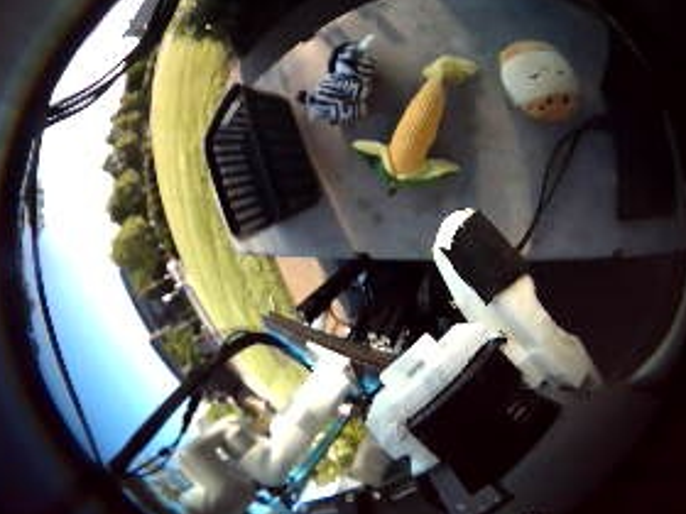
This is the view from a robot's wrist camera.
Operator: Compare the point at (x=224, y=140) with the point at (x=488, y=165): which one is closer to the camera? Format: JSON
Robot: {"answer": "point at (x=488, y=165)"}
Operator: Determine whether the point at (x=358, y=106) is located at a distance greater than 0.36 meters from the camera. Format: JSON
Robot: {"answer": false}
Operator: Depth estimate for the point at (x=339, y=216), please. Report lengths in m. Format: JSON
Robot: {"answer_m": 0.457}
Operator: Report the depth difference of the point at (x=295, y=341) with respect to the point at (x=403, y=255). Report lengths in m. Format: JSON
Robot: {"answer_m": 0.085}
